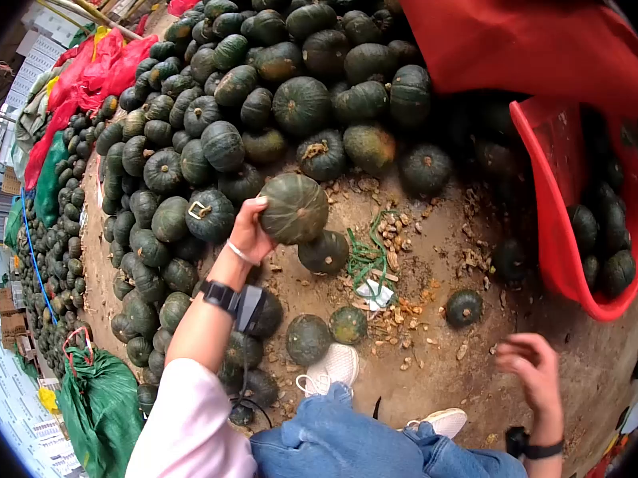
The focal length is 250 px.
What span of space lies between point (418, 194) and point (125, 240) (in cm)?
82.4

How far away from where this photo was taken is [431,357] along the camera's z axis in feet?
1.502

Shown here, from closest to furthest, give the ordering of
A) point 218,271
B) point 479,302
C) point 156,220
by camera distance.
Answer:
1. point 218,271
2. point 479,302
3. point 156,220

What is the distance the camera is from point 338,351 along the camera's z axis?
0.470m

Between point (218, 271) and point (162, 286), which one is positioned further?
point (162, 286)

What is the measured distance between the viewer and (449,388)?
0.439 meters

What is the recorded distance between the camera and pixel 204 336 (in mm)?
287

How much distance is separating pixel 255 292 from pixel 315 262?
15.4 centimetres

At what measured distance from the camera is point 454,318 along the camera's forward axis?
41.8cm

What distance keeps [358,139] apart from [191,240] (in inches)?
17.10

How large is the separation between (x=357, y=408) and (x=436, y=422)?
0.654 feet

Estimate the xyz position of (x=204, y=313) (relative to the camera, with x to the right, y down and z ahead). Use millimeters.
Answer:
(-161, 105, 306)

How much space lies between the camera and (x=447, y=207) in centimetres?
46.9

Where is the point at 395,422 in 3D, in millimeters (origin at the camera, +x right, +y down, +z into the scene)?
(185, 456, 460)

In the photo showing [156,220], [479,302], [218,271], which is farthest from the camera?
[156,220]

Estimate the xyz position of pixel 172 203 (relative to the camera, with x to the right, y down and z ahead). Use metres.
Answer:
(-0.339, -0.081, 0.489)

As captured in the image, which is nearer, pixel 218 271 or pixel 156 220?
pixel 218 271

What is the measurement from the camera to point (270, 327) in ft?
1.579

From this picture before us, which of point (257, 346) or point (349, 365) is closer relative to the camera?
point (349, 365)

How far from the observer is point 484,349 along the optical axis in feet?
1.401

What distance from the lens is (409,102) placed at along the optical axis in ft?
1.095

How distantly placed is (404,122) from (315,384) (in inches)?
21.67

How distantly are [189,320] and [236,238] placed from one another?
0.462ft
